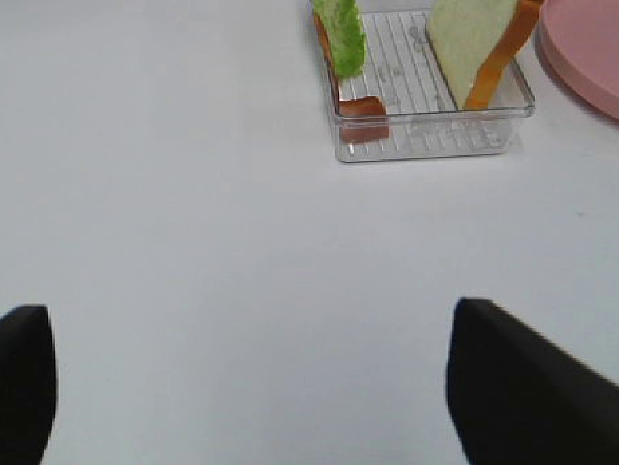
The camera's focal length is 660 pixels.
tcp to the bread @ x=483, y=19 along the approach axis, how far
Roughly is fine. Around 15 inches.
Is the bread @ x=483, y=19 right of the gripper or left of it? Right.
